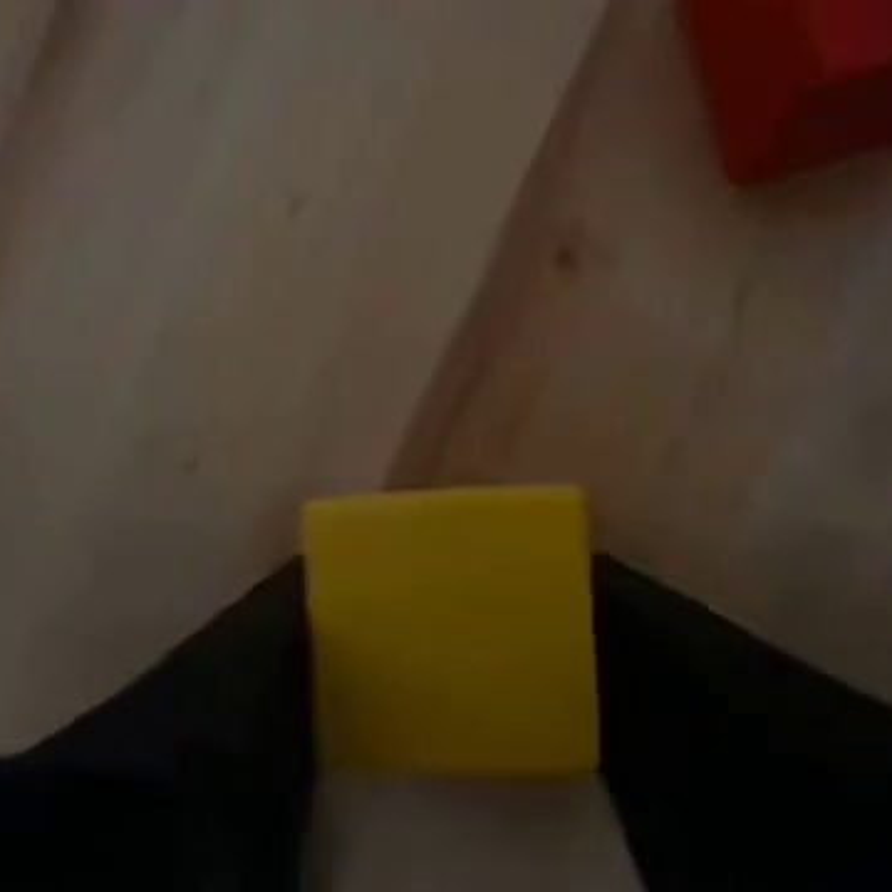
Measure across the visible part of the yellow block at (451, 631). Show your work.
Physical size ≈ 3.0 cm
Endpoints: (444, 493), (459, 775)
Size in pixels = sqrt((459 - 444)^2 + (775 - 493)^2) = 282 px
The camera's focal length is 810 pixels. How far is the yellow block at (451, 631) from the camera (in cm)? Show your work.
Depth = focal length * physical size / size in pixels = 810 * 3.0 / 282 = 8.6 cm
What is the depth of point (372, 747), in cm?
8.6
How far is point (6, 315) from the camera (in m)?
0.126
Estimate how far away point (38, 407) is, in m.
0.125
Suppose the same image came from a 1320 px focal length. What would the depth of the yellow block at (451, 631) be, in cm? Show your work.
Depth = focal length * physical size / size in pixels = 1320 * 3.0 / 282 = 14.0 cm
